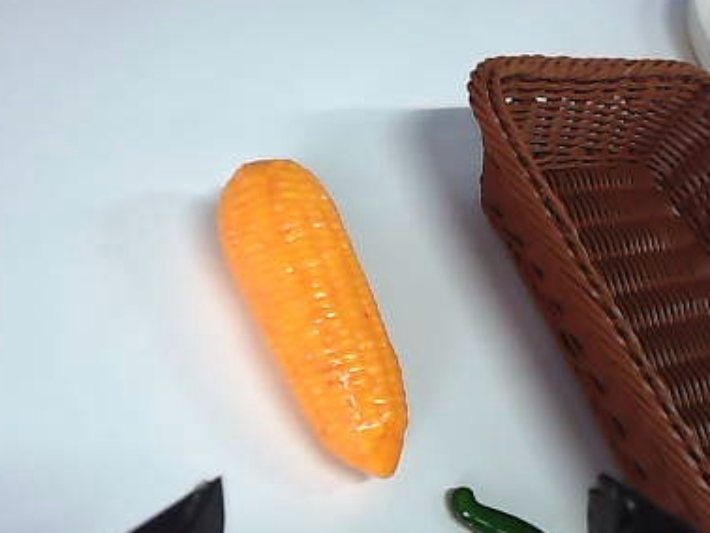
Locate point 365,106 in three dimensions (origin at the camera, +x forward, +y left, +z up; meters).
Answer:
(0.472, -0.006, 0.087)

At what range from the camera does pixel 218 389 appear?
34.0 centimetres

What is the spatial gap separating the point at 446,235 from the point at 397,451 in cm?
15.4

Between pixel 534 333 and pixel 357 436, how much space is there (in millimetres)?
148

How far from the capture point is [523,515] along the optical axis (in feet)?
1.152

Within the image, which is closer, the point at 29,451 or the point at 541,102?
the point at 29,451

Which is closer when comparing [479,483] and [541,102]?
[479,483]

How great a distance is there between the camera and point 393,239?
42.2cm

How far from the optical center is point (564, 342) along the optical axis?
38.7 cm

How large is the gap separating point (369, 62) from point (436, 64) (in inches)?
1.85

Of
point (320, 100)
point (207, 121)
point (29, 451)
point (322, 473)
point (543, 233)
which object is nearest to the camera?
point (29, 451)

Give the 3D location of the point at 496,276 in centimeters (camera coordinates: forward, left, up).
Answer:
(43.1, -7.2, -0.5)

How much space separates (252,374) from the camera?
0.349 m

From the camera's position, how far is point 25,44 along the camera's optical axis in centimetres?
40.7

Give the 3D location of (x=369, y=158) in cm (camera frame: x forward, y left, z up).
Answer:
(44.9, -0.8, 5.6)

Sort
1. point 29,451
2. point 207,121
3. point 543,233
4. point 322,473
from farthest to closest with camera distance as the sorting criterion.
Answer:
point 207,121
point 543,233
point 322,473
point 29,451

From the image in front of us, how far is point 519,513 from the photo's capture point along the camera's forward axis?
35.1 cm

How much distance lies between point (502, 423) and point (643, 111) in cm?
20.1

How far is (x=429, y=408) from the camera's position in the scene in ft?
1.206

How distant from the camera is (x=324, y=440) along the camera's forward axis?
311 mm

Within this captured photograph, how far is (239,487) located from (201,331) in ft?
0.225

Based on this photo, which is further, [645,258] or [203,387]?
[645,258]

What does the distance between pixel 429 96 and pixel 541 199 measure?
6.35 inches
